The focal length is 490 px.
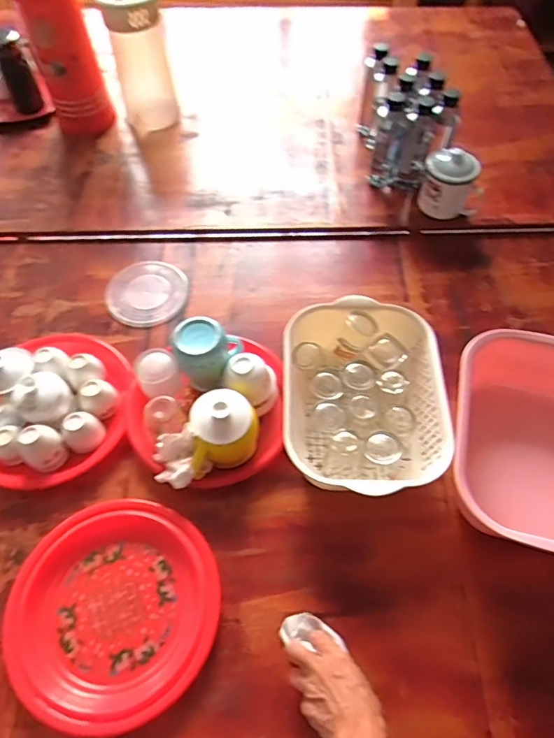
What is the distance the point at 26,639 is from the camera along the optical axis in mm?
597

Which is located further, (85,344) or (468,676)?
(85,344)

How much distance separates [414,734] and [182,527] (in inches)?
14.47

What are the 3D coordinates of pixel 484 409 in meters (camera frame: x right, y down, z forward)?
(0.338, 0.067, 0.799)

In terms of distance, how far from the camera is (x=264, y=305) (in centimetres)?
86.6

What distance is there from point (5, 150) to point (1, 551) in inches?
34.90

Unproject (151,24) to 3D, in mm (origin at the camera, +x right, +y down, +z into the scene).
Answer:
(-245, -671, 957)

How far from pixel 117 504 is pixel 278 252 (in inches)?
21.22

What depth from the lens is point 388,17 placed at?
1.357 m

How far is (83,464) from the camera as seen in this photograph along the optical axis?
2.386ft

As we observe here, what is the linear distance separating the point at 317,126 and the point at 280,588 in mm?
968

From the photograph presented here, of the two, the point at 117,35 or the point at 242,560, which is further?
the point at 117,35

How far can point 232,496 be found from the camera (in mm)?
703

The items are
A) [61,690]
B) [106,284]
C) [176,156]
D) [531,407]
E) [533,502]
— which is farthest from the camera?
[176,156]

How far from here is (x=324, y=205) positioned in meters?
0.985

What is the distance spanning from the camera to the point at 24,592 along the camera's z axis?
62.0 centimetres

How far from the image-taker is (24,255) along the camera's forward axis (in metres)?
0.936

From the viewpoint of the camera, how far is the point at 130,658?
60.0 centimetres

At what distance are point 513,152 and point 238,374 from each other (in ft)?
2.764

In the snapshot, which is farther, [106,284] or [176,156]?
[176,156]

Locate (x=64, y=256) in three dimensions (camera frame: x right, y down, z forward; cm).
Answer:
(-40.9, -21.6, 94.6)

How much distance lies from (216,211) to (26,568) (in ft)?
2.281

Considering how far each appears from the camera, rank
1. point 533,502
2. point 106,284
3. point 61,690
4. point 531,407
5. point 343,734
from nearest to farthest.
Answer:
point 343,734, point 61,690, point 533,502, point 531,407, point 106,284
